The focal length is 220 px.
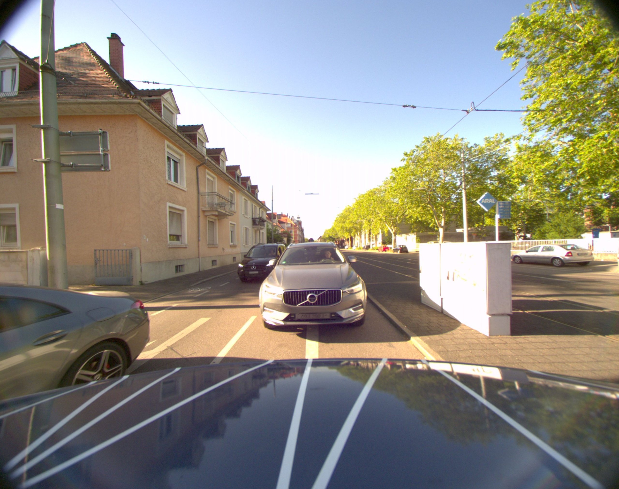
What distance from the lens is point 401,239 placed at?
167ft

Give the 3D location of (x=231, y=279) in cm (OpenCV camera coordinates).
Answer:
(-423, 192, 1191)

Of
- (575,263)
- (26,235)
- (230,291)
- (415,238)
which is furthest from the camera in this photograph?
(415,238)

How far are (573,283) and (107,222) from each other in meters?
17.9

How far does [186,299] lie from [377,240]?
230 feet

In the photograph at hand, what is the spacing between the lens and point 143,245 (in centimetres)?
953

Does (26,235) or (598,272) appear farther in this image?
(598,272)

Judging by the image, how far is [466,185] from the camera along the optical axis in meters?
30.1

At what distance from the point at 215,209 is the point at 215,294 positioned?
313 inches

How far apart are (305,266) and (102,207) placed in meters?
9.40

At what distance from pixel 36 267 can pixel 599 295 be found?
1510 centimetres

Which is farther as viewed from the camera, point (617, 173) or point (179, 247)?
point (617, 173)

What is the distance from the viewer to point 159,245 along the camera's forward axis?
1054 centimetres

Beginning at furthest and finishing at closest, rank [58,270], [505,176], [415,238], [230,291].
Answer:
[415,238]
[505,176]
[230,291]
[58,270]

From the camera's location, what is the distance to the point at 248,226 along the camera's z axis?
82.9ft

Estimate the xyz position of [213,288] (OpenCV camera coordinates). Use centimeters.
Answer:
(-416, 191, 958)

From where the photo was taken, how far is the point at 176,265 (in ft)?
38.2

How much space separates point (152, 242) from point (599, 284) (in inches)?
687

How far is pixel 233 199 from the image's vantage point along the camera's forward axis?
20924 mm

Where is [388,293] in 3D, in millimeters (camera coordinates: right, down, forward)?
(2470, 1559, 6886)

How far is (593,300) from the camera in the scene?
5.47 metres

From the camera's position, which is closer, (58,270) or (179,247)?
(58,270)

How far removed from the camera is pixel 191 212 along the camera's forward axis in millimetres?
13287
